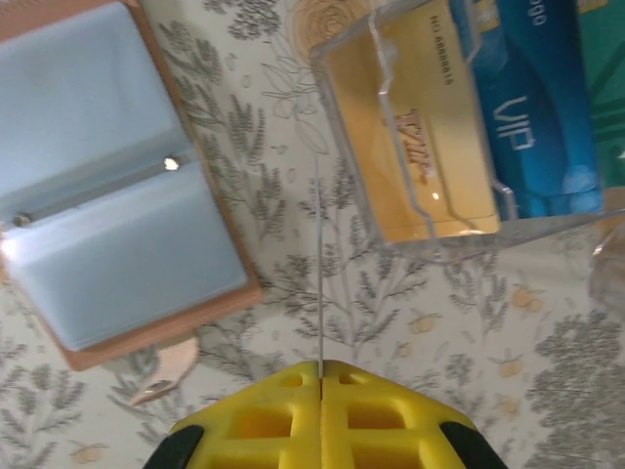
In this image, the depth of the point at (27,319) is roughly 18.9 centimeters.
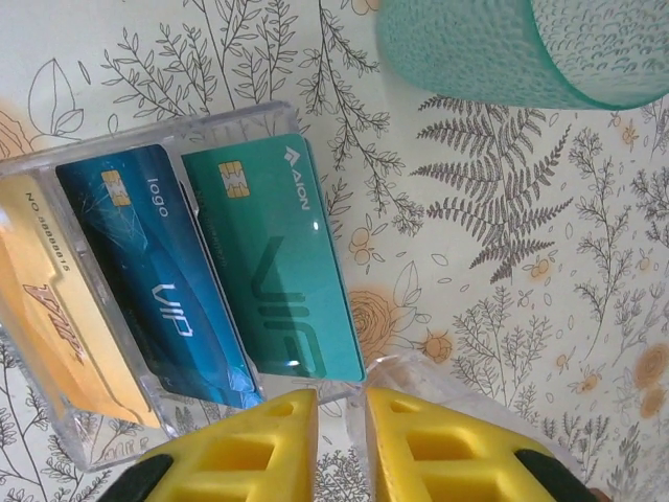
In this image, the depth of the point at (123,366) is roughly 13.3 centimeters.
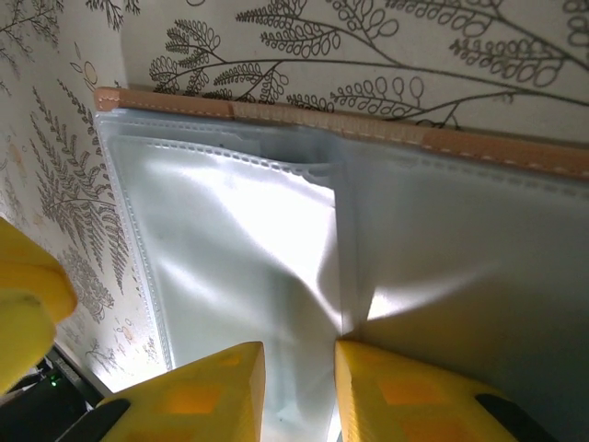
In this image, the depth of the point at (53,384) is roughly 34.8 centimeters.
